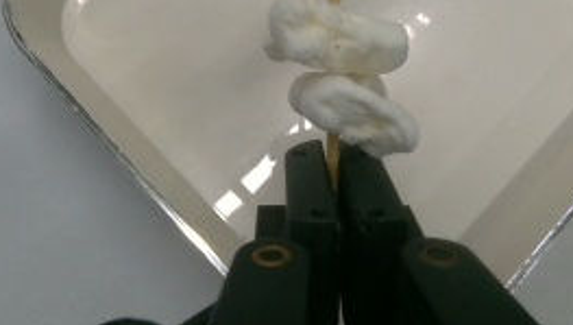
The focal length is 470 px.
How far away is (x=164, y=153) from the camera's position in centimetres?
12.7

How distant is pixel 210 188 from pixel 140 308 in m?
0.03

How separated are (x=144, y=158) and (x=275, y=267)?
6.2 cm

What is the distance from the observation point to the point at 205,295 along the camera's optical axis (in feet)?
0.39

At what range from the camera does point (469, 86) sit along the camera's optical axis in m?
0.14

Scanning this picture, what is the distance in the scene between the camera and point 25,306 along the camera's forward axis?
0.12 meters

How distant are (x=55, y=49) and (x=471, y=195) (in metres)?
0.12

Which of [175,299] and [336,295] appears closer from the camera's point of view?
[336,295]

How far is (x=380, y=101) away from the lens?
0.300 ft

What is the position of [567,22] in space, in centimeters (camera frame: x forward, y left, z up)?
(14.5, -8.6, 4.3)

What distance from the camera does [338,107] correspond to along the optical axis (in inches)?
3.60

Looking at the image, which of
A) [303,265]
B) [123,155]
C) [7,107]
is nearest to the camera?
[303,265]

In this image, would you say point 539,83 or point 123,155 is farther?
point 539,83

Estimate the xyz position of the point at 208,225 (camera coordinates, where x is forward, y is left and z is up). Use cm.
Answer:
(11.6, 1.9, -1.5)

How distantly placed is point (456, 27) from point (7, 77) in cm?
13.2

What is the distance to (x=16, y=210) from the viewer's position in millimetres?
123

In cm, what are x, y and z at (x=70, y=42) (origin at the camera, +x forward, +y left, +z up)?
(13.4, 6.2, 3.4)

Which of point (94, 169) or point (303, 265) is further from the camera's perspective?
point (94, 169)

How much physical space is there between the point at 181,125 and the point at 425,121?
6.8cm

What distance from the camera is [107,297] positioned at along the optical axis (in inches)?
4.64

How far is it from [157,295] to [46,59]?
66 millimetres

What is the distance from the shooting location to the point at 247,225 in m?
0.12

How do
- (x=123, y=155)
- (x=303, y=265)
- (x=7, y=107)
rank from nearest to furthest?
(x=303, y=265), (x=123, y=155), (x=7, y=107)
